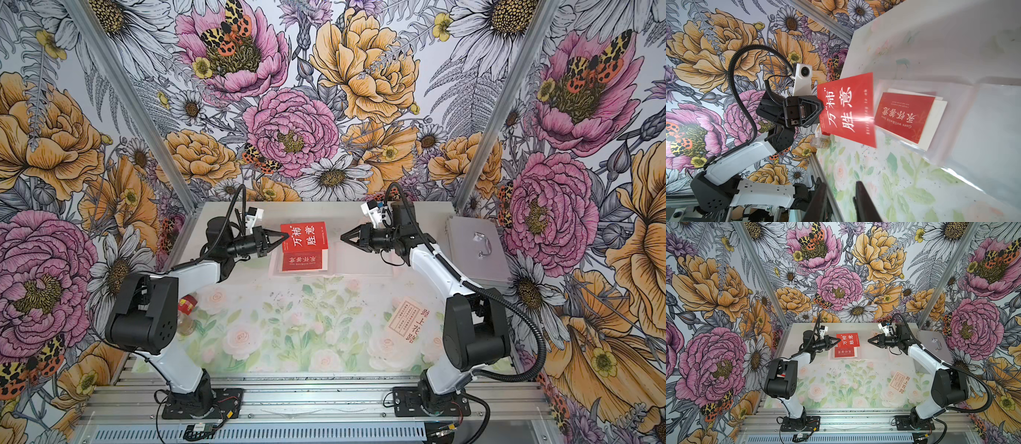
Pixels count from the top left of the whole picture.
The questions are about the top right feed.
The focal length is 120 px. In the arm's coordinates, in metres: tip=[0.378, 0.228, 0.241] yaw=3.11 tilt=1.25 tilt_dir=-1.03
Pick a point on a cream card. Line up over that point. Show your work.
Cream card: at (936, 123)
Where the gripper would land: (963, 186)
Error right in the image: about -0.002 m
Error up in the image: about 0.100 m
Image right, in the arm's axes = (cos(yaw), sin(yaw)) = (cos(3.11), sin(3.11)) = (-1.000, 0.032)
Image up, in the arm's axes = (-sin(yaw), cos(yaw)) = (-0.032, -1.000)
Move = error right * image right + error up * image up = -0.002 * (-1.000, 0.032) + 0.100 * (-0.032, -1.000) = (-0.001, -0.100) m
Target = tip + move = (0.378, 0.228) + (-0.001, -0.100) = (0.377, 0.128) m
Length of the move = sqrt((-0.001)^2 + (-0.100)^2) = 0.100 m
Lined up before moving (within 0.02 m)? 0.100 >= 0.02, so no
